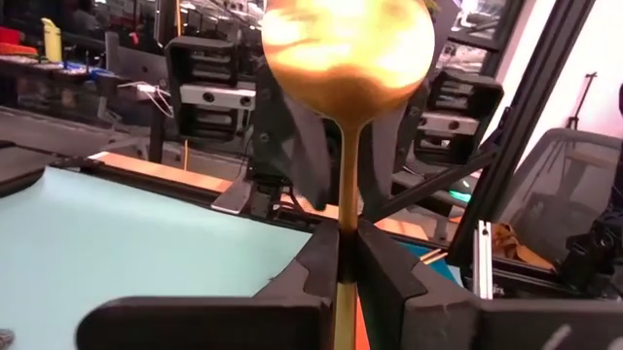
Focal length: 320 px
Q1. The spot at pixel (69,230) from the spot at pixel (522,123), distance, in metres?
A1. It comes to 0.659 m.

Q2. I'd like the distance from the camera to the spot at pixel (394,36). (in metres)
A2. Around 0.090 m.

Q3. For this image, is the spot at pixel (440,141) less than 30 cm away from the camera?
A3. yes

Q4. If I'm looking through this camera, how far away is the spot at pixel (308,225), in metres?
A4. About 0.564 m.

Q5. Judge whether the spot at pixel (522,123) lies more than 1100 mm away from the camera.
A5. no

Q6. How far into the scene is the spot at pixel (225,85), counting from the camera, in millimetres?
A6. About 181 mm.

